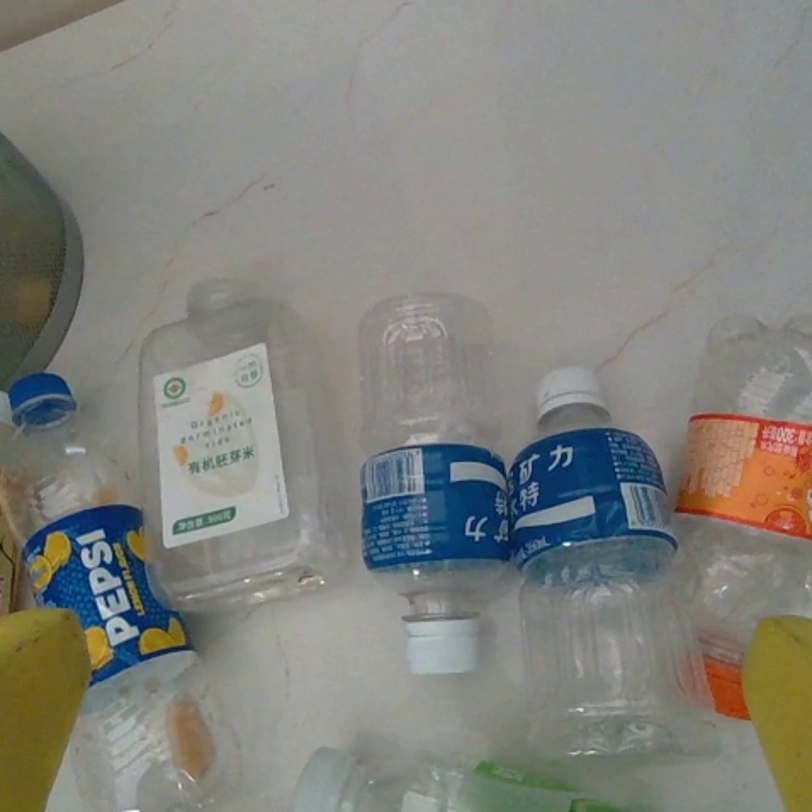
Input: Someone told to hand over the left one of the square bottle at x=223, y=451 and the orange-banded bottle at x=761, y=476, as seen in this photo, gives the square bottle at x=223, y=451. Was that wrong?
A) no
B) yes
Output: A
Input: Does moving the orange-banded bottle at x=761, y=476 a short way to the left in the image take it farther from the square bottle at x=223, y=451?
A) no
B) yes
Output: A
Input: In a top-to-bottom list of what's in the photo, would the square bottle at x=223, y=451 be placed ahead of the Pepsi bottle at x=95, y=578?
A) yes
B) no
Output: A
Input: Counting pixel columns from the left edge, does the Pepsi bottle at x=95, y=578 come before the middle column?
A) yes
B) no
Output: A
